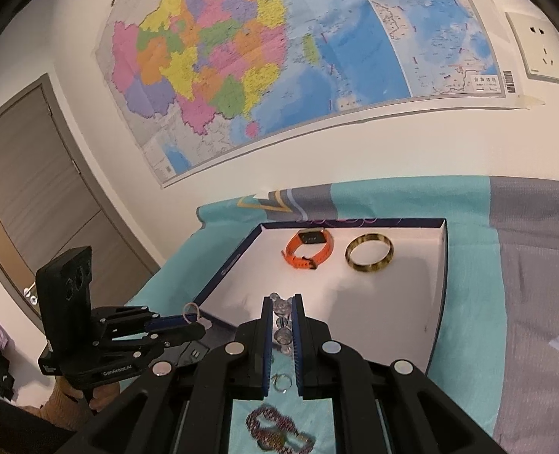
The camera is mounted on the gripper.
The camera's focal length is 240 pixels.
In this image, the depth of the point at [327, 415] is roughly 14.3 centimetres.
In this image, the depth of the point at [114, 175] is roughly 101.4 centimetres.
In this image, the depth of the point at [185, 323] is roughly 19.5 centimetres.
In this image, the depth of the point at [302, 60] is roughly 27.2 centimetres.
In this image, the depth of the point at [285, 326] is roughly 12.2 centimetres.
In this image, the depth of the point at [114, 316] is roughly 19.2 centimetres.
